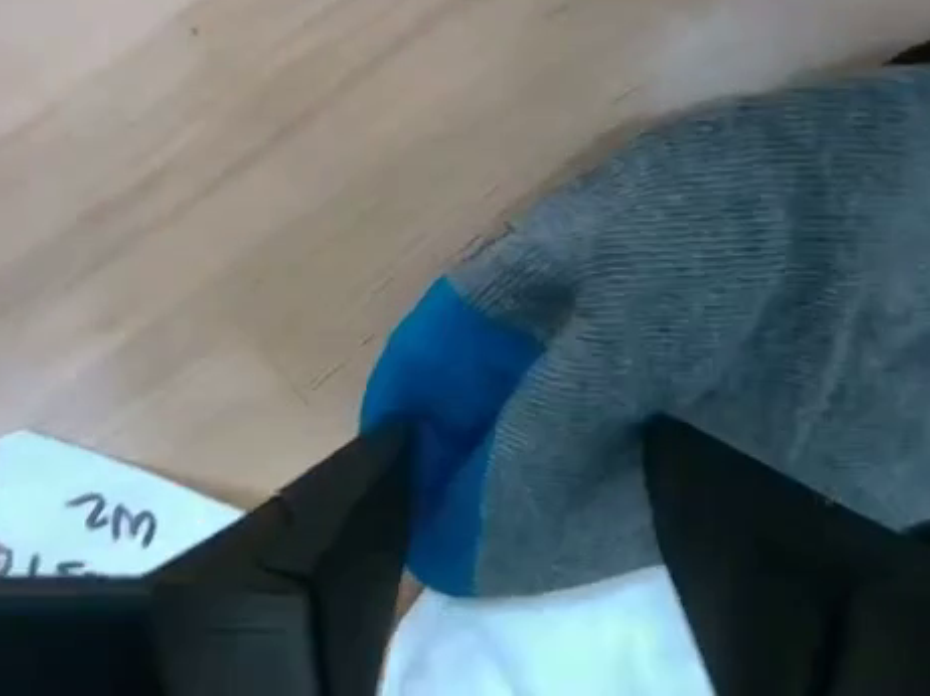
Query: If the picture were flipped upside down, would the grey sock at (786, 274) be below the white paper tag at (83, 526)?
Result: yes
Query: Turn this photo 90° to the right: does the white paper tag at (83, 526) end up above or below the grey sock at (786, 274)?
Result: above
Query: In the camera's image, would moving the grey sock at (786, 274) straight to the left head it toward the white paper tag at (83, 526)?
Result: yes
